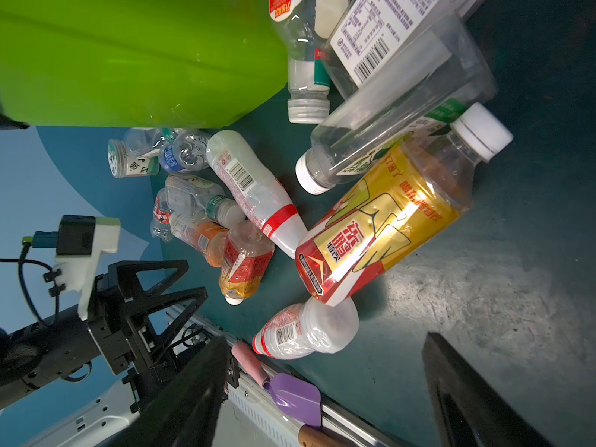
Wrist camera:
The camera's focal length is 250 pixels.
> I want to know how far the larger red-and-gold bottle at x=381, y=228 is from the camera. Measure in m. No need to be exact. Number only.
0.17
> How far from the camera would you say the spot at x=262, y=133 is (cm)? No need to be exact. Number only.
34
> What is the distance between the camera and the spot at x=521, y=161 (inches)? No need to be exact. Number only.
6
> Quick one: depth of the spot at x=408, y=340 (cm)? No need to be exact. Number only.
24
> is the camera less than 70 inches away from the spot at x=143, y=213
yes
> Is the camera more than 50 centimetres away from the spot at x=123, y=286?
no
